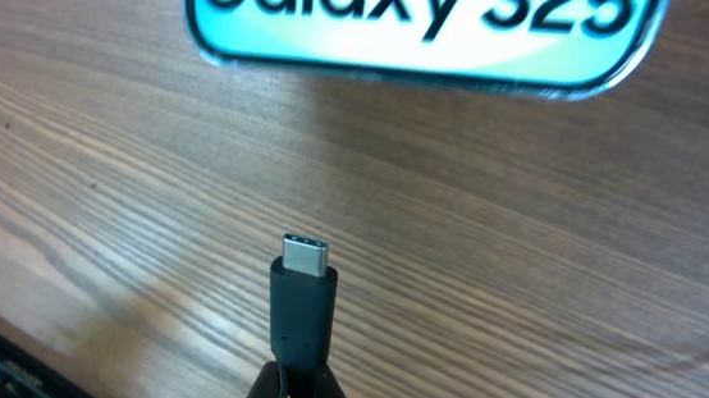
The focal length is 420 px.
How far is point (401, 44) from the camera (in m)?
0.064
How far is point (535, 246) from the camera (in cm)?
21.6
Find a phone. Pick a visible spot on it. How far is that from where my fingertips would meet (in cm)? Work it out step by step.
Where the fingertips would meet: pixel (296, 382), depth ≈ 9.5 cm
Phone: pixel (548, 49), depth ≈ 6.0 cm
Ahead = object depth − fingertip depth = 6.0 − 9.5 = -3.5 cm
Right of the fingertips ≈ 3.6 cm
Down from the fingertips ≈ -6.1 cm
Total distance = √(ahead² + right² + down²) = √((-3.5)² + 3.6² + (-6.1)²) = 7.9 cm
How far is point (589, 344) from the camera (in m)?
0.214
